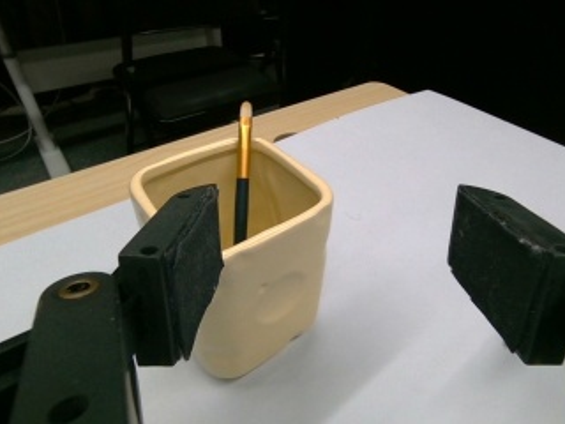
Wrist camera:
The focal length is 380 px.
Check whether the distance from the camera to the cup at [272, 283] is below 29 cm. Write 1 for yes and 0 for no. 1
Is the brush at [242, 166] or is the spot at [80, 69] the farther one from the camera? the spot at [80, 69]
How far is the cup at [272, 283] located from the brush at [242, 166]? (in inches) 3 in
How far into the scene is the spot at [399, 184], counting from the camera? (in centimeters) 38 cm
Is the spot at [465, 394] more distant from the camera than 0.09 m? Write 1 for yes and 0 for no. 1
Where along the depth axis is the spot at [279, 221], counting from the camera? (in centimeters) 25 cm
